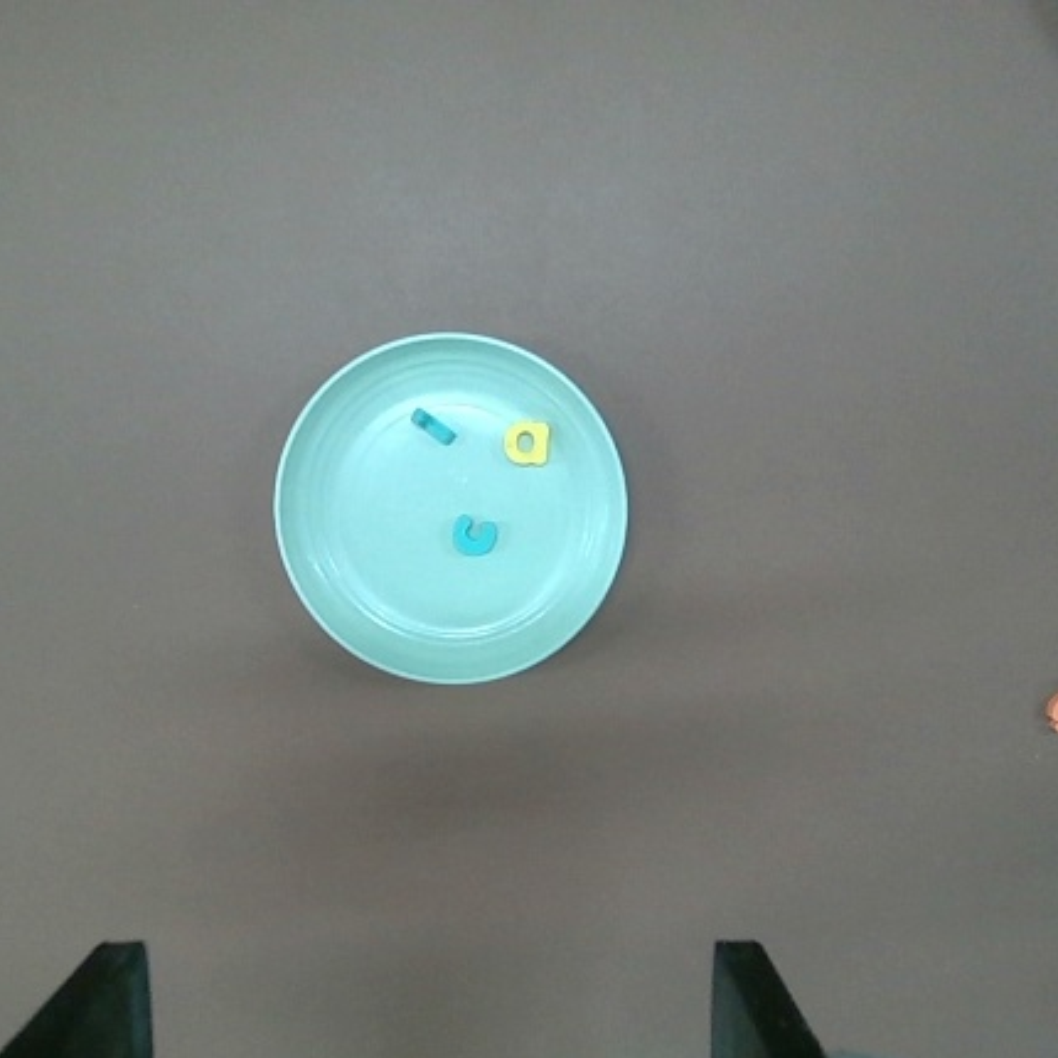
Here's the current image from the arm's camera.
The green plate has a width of 196 millimeters.
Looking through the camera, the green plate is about 548 millimeters away.
